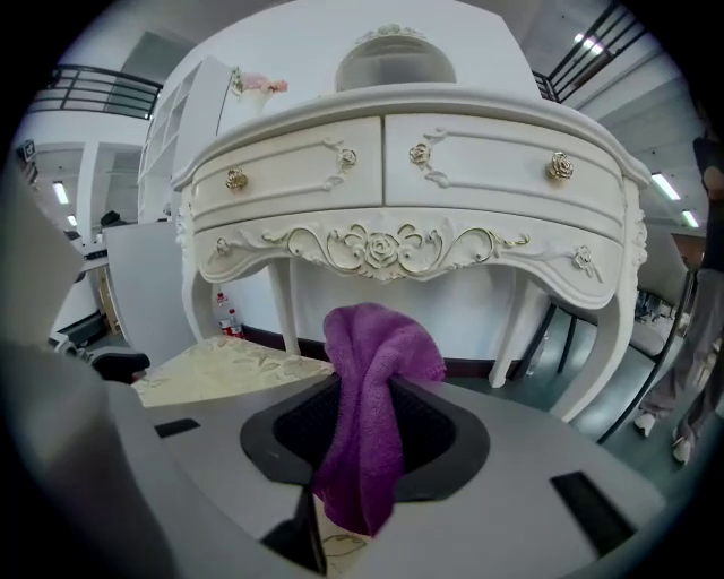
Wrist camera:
Checking the seat at (226, 369) against the cloth at (373, 395), the farther from the camera turns out to be the seat.
Checking pixel (273, 155) against pixel (456, 145), the one with less depth is pixel (456, 145).
Looking through the camera, pixel (365, 407) is about 0.095 m away.
In camera coordinates, pixel (460, 325) has a depth of 0.626 m.
